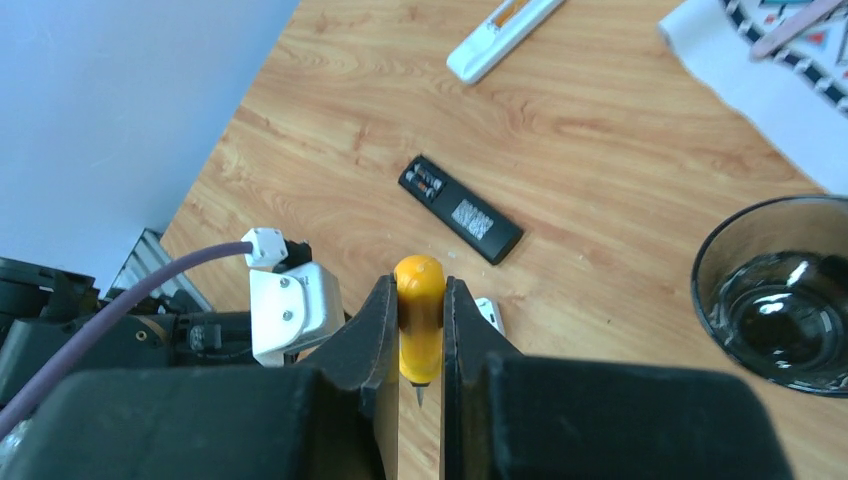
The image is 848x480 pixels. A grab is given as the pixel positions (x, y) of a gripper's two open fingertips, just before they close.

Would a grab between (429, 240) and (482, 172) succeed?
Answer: Yes

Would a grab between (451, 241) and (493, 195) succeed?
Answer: Yes

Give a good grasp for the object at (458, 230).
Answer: [[435, 230], [476, 181]]

